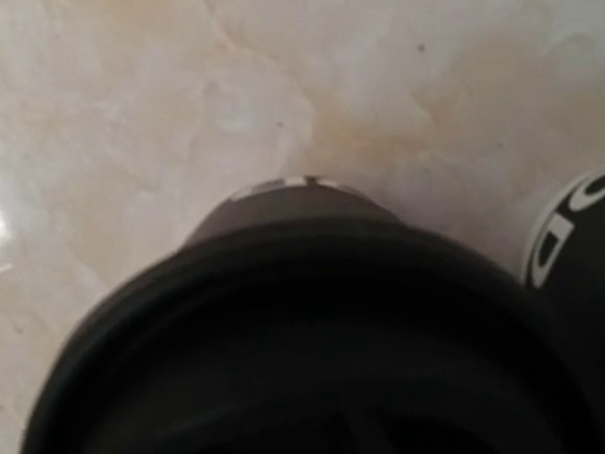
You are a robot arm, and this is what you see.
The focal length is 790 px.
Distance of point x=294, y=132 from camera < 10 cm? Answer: Nope
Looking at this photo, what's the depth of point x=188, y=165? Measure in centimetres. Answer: 20.8 cm
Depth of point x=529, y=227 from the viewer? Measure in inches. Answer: 8.5 in
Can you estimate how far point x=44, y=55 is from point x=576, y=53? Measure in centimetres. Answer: 14.1 cm
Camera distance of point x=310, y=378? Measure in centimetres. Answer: 8.6 cm
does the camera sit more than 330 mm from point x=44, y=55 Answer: Nope
